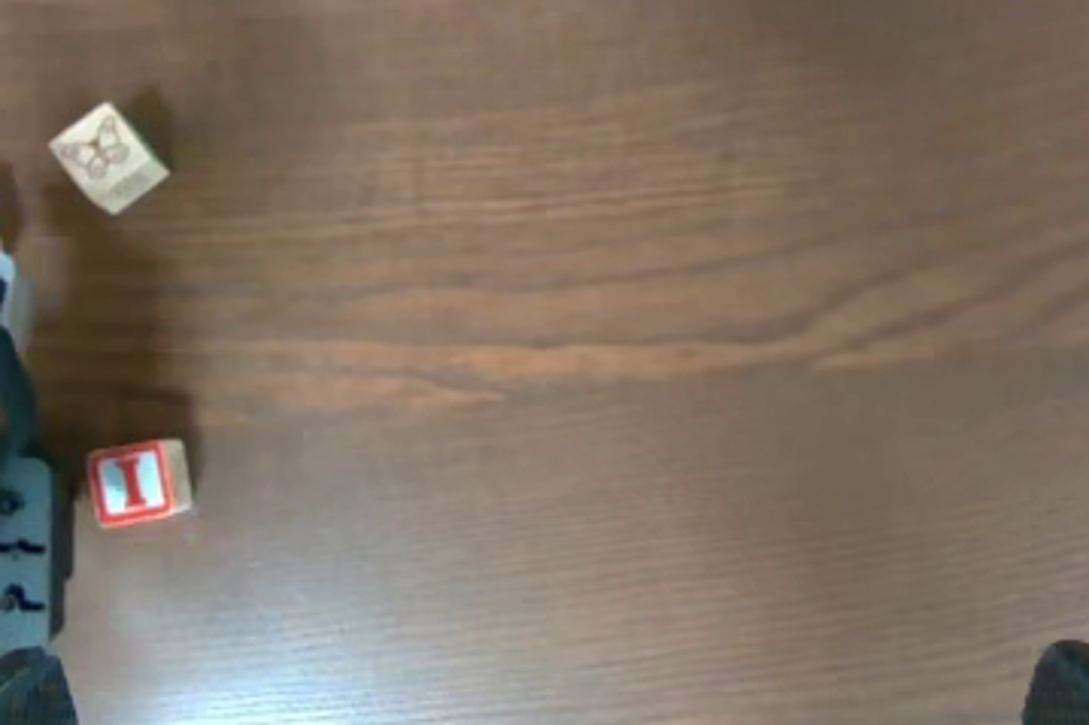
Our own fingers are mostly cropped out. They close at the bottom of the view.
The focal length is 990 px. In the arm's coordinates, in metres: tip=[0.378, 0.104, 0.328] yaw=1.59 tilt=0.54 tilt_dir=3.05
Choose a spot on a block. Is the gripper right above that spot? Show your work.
Block: pixel (110, 165)
Spot straight below the gripper: (488, 524)
Gap right in the image ≈ -0.155 m
Gap up in the image ≈ 0.146 m
Image right, in the arm's axes = (cos(yaw), sin(yaw)) = (cos(1.59), sin(1.59)) = (-0.019, 1.000)
Image up, in the arm's axes = (-sin(yaw), cos(yaw)) = (-1.000, -0.019)
Move = gap right × image right + gap up × image up = -0.155 × (-0.019, 1.000) + 0.146 × (-1.000, -0.019) = (-0.143, -0.158) m
Target = tip + move = (0.378, 0.104) + (-0.143, -0.158) = (0.235, -0.054) m
Distance to move = √((-0.143)² + (-0.158)²) = 0.213 m
Lined up (within 0.02 m)? 0.213 ≥ 0.02, so no
